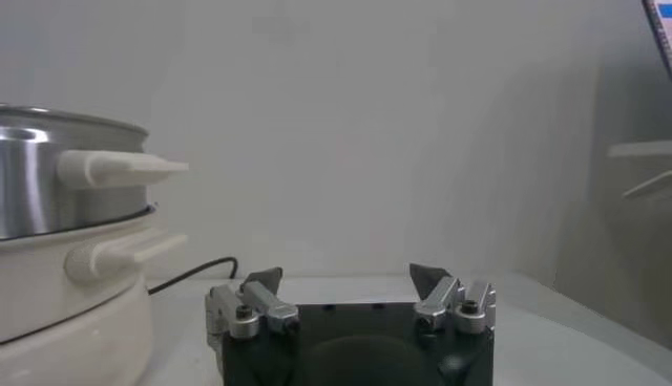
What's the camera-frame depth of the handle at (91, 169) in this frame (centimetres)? 20.6 cm
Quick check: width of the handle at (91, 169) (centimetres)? 2.2 cm
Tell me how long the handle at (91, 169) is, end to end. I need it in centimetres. 8.8 cm
